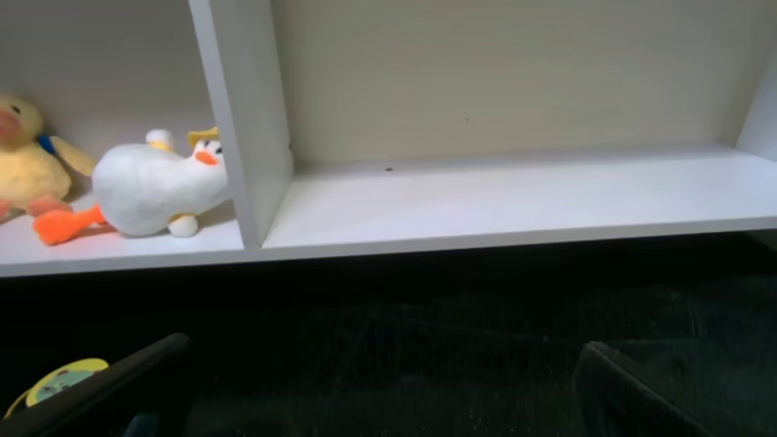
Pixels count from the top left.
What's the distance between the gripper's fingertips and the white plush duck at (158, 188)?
roughly 11.4 inches

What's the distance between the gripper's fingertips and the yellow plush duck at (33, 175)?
roughly 17.5 inches

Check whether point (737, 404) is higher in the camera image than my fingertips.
no

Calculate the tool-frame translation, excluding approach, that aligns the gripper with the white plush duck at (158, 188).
7.3 inches to the left, then 2.1 inches down

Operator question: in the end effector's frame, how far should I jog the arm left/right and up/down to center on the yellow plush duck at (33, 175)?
13.6 inches to the left, then 2.6 inches down

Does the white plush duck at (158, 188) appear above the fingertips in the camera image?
yes

